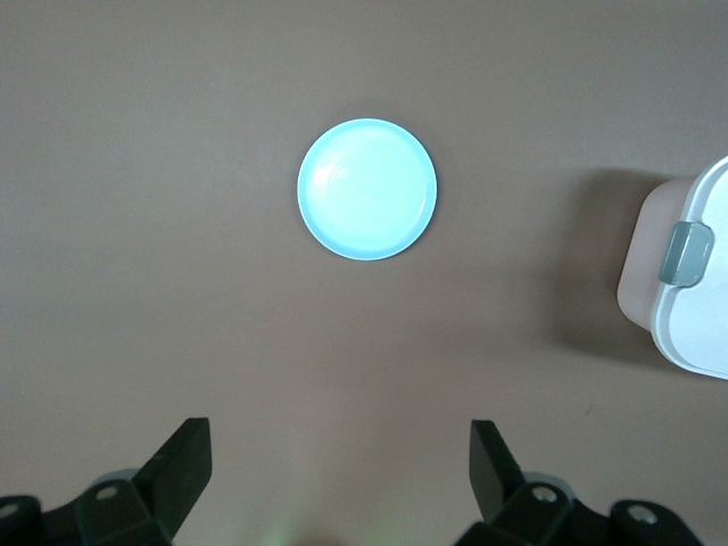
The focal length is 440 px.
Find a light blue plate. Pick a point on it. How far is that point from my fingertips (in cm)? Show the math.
Where the fingertips would meet: pixel (339, 444), depth ≈ 16.4 cm
Light blue plate: pixel (367, 182), depth ≈ 59.4 cm
Ahead = object depth − fingertip depth = 59.4 − 16.4 = 43.0 cm
Right of the fingertips ≈ 1.1 cm
Down from the fingertips ≈ -19.1 cm
Total distance = √(ahead² + right² + down²) = √(43.0² + 1.1² + (-19.1)²) = 47.1 cm
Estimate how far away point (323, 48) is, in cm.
57.7
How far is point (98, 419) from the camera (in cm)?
67.6
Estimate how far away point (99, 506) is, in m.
0.10
